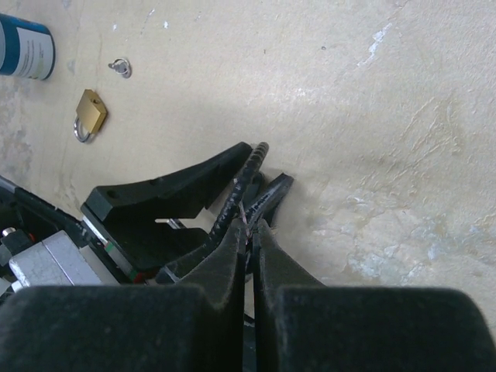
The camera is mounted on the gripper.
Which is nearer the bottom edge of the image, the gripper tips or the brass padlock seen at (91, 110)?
The gripper tips are nearer the bottom of the image than the brass padlock seen at (91, 110).
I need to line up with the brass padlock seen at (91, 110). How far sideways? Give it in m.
Around 0.170 metres to the left.
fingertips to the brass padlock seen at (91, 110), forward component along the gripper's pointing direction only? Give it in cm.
Roughly 20.7 centimetres ahead of the tips.
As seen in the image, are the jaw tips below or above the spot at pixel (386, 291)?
The jaw tips appear above the spot at pixel (386, 291) in the image.
